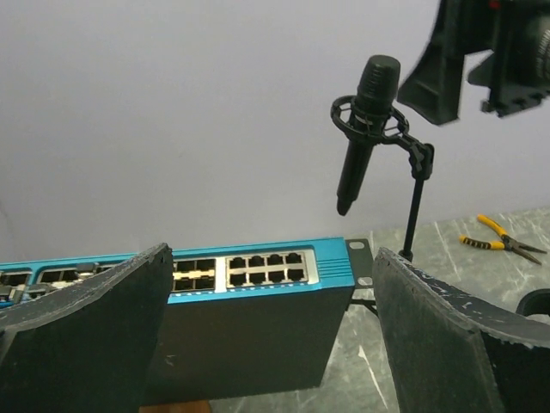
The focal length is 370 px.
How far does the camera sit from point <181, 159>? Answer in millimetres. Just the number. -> 656
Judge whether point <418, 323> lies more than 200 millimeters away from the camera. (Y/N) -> N
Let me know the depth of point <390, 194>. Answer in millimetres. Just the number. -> 756
